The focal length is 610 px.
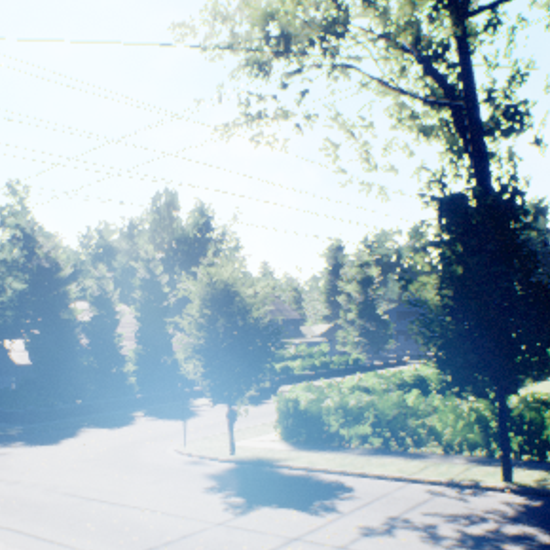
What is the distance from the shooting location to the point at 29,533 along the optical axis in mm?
11364

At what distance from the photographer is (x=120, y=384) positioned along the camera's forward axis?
3666cm

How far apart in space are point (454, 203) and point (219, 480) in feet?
30.1

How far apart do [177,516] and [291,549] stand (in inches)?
126

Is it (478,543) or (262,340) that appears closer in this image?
(478,543)

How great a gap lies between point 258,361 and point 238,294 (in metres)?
2.27

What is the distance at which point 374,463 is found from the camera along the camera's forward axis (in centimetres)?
1739

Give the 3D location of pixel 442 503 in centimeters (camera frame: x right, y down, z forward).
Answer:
(346, 498, 1352)

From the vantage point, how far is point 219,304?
64.1ft

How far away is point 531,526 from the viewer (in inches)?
467

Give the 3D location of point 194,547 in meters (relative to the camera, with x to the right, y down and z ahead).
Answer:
(-1.50, 5.00, 10.57)

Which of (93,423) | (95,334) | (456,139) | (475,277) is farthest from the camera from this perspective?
(95,334)

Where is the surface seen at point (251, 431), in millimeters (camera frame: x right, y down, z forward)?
(-1105, 6475, 24514)

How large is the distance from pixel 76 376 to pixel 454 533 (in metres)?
26.8

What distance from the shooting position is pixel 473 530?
38.1 feet

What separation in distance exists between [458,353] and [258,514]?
241 inches

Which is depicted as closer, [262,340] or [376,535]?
[376,535]

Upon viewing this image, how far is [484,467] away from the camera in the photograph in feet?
54.4

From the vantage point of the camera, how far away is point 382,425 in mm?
19366

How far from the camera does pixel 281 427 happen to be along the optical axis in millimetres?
21339

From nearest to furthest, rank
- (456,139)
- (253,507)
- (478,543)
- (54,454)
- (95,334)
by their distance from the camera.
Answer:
(478,543) < (253,507) < (54,454) < (456,139) < (95,334)

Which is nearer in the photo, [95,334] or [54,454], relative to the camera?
[54,454]

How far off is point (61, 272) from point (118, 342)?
652 centimetres
